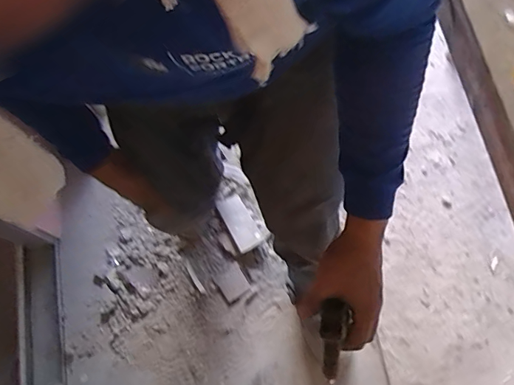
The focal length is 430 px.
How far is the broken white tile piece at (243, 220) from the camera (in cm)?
126.5
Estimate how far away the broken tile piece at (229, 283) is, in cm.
122.7
